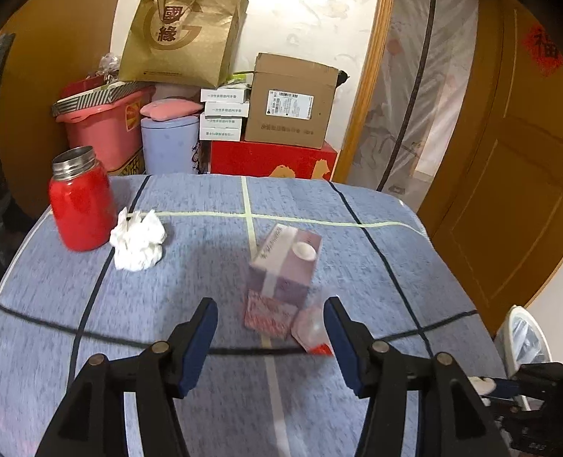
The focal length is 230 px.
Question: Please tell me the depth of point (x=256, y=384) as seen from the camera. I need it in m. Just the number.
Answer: 0.133

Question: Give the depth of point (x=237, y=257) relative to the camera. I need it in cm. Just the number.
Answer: 22.6

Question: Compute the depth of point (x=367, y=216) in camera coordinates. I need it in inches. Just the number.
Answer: 13.3

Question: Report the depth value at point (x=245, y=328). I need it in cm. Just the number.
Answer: 16.8

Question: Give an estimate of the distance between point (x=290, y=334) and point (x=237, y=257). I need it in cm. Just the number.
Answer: 9.4

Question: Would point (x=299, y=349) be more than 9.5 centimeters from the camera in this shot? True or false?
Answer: True.

